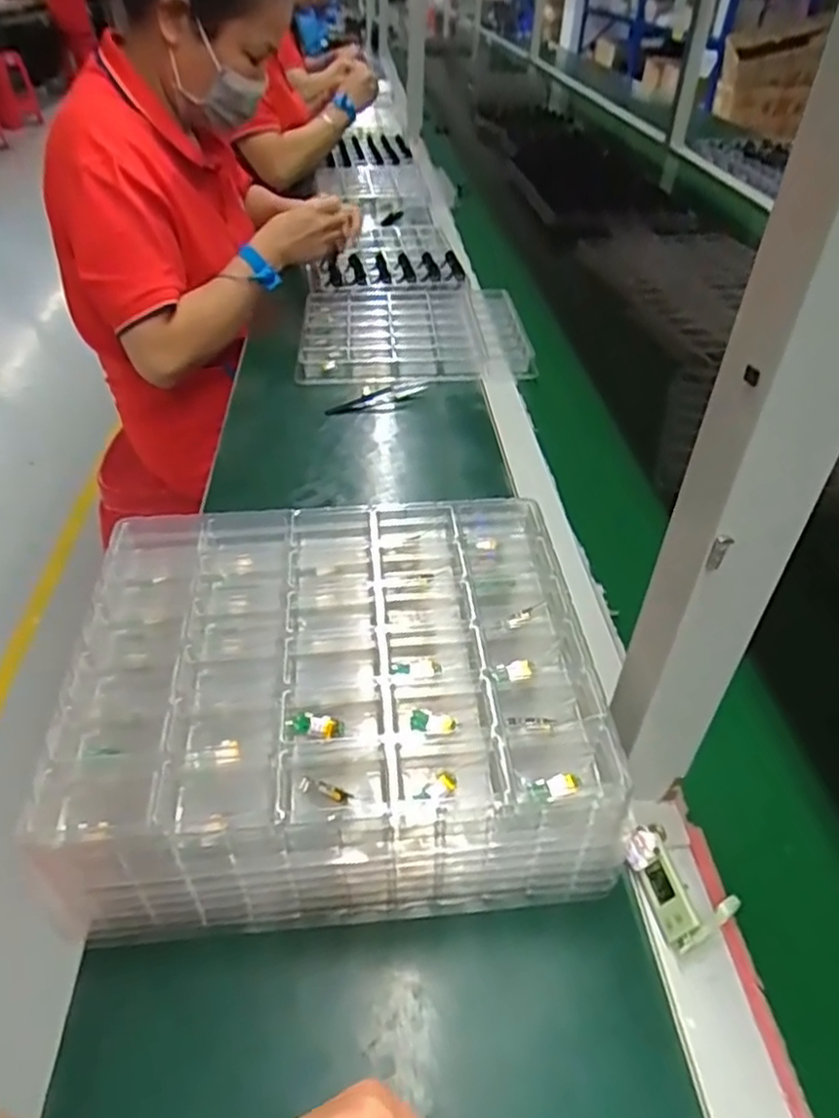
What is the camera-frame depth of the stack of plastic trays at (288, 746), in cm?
45.3
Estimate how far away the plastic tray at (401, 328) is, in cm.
98.3
